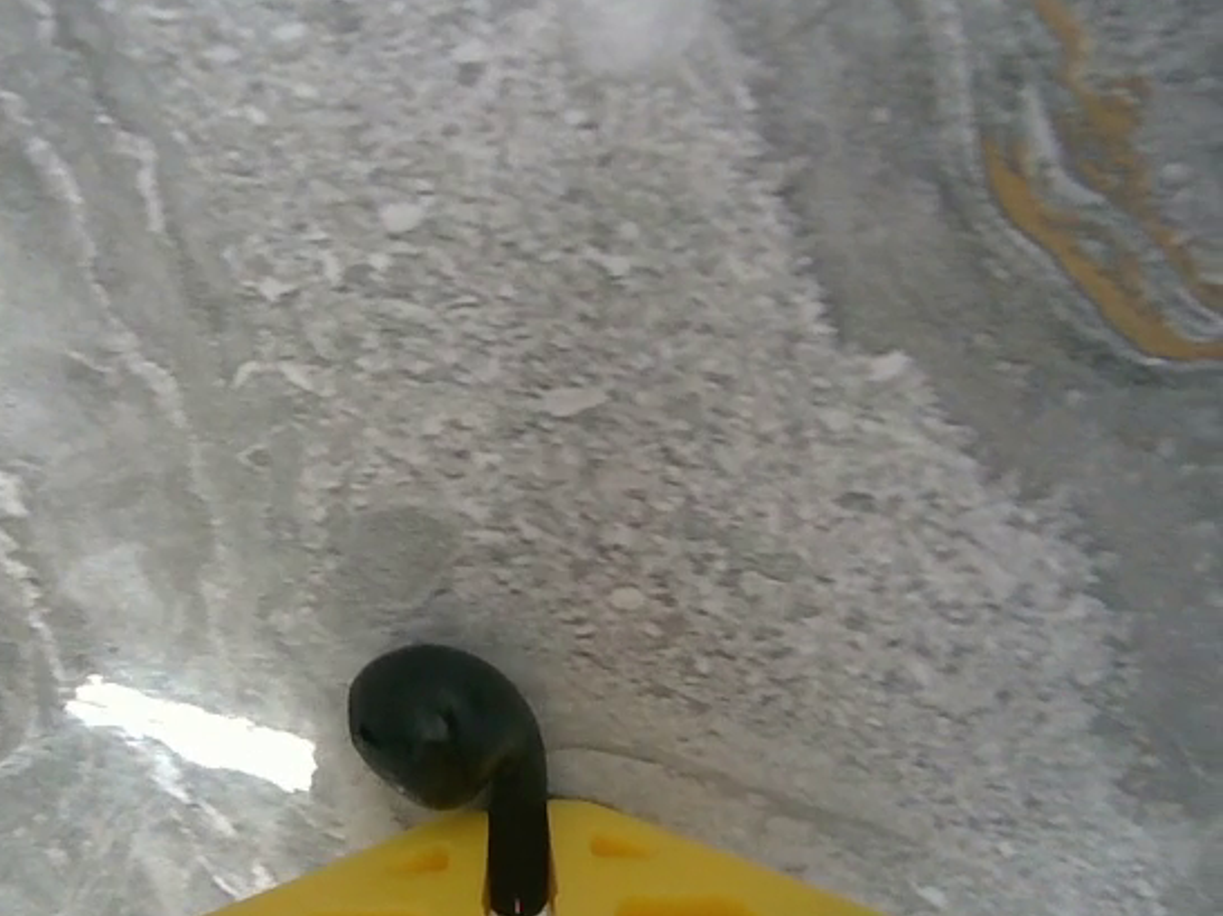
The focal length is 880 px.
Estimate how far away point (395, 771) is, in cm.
8.4
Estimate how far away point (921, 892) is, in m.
0.095
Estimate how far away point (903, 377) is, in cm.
8.2
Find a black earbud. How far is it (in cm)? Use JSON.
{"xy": [440, 720], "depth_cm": 8.2}
